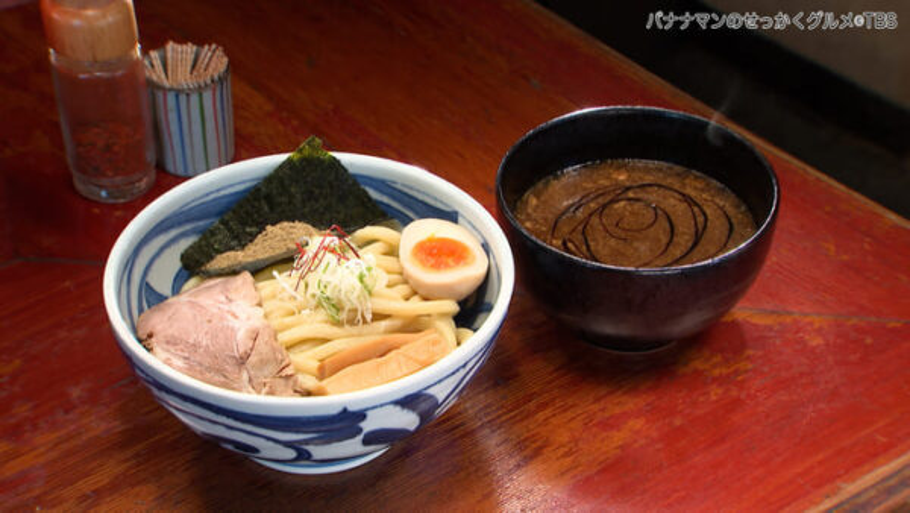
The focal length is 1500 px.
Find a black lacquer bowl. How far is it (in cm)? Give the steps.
Location: (639, 289)
Opposite edges: (496, 179), (760, 267)
Size in the image = sqrt((760 - 496)^2 + (267 - 179)^2) = 278 px
Real size: about 15.6 cm
Depth = focal length * real size / size in the image = 1500 * 15.6 / 278 = 84.2 cm
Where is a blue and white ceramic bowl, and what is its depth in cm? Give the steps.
Location: (301, 418)
Opposite edges: (106, 305), (492, 339)
Size in the image = sqrt((492 - 106)^2 + (339 - 305)^2) = 387 px
Real size: about 19.4 cm
Depth = focal length * real size / size in the image = 1500 * 19.4 / 387 = 75.2 cm
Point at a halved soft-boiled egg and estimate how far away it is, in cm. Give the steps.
Location: (442, 258)
Opposite edges: (402, 234), (480, 284)
Size in the image = sqrt((480 - 402)^2 + (284 - 234)^2) = 93 px
Real size: about 5.1 cm
Depth = focal length * real size / size in the image = 1500 * 5.1 / 93 = 82.3 cm
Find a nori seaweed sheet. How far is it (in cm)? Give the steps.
Location: (290, 201)
Opposite edges: (181, 255), (355, 179)
Size in the image = sqrt((355 - 181)^2 + (255 - 179)^2) = 190 px
Real size: about 10.9 cm
Depth = focal length * real size / size in the image = 1500 * 10.9 / 190 = 86.1 cm
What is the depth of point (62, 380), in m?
0.84
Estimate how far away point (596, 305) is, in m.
0.82
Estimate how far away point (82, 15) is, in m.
0.90
